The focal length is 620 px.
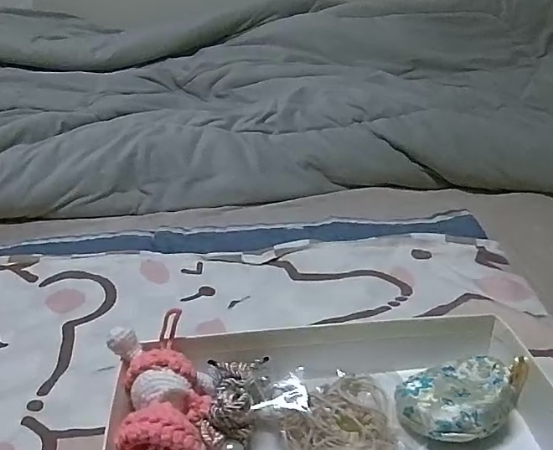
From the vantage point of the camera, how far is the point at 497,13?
45.45 inches

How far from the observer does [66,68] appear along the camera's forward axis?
3.557 ft

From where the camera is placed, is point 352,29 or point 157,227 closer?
point 157,227

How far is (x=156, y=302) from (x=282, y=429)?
9.76 inches

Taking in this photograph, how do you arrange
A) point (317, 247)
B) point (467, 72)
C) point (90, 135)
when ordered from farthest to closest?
point (467, 72), point (90, 135), point (317, 247)

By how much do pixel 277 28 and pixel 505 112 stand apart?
1.499 feet

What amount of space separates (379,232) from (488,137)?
29.3cm

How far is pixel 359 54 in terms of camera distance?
3.651 feet

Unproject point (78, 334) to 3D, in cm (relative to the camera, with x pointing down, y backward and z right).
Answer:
(9.5, -56.3, -18.8)

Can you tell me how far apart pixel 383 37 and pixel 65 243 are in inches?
27.34

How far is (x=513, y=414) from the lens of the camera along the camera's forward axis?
0.450m

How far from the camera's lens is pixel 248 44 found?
115.0 centimetres

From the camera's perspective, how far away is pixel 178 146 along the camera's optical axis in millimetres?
886

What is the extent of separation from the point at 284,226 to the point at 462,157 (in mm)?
310

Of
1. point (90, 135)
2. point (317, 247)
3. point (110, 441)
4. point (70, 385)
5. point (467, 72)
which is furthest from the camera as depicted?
point (467, 72)

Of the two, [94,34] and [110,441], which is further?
[94,34]

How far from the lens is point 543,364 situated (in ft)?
1.606

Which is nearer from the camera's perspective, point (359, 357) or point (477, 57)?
point (359, 357)

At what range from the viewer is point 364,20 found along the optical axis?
114.8cm

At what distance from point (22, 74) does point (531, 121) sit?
861 mm

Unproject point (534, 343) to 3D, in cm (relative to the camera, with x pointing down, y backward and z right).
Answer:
(9.9, -51.3, 22.8)

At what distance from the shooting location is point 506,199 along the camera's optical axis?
0.899m

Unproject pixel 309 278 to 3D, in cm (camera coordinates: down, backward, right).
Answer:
(5.6, -64.9, 3.4)
